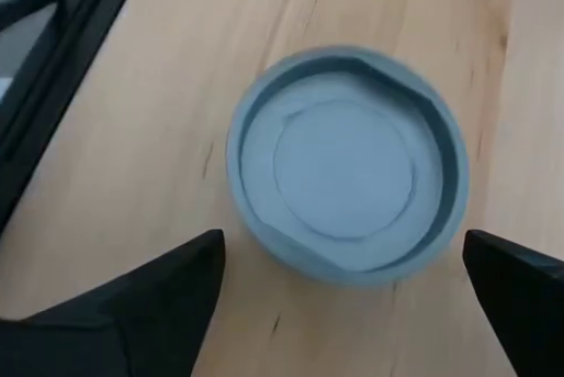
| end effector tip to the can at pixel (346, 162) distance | 2.6 centimetres. |
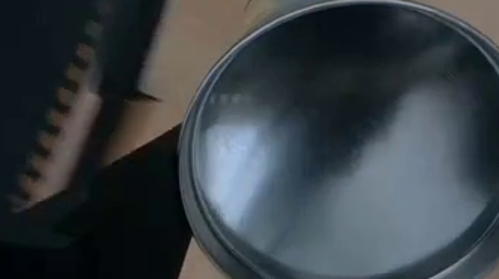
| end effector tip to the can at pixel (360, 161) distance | 1.4 centimetres. |
